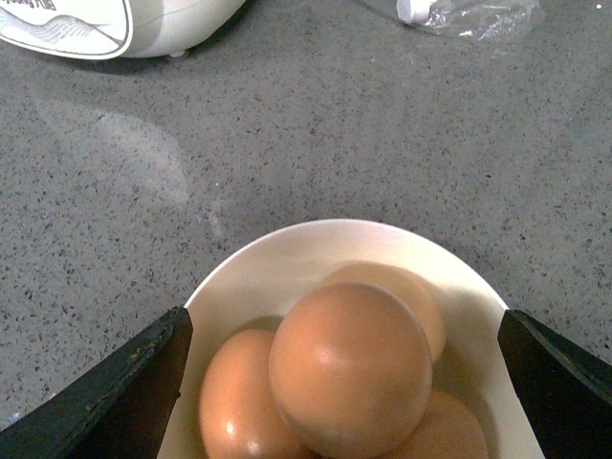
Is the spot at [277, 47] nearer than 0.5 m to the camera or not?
Yes
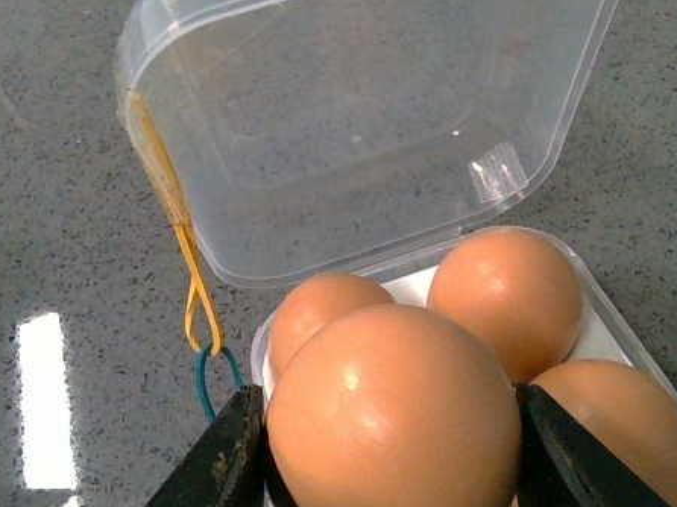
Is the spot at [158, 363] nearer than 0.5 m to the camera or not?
Yes
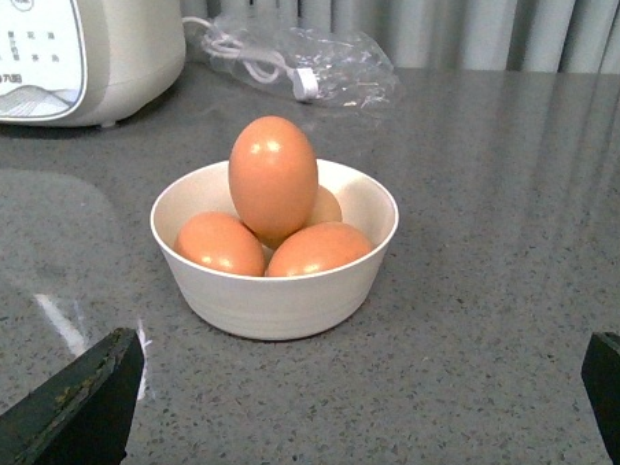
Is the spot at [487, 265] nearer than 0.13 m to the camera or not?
No
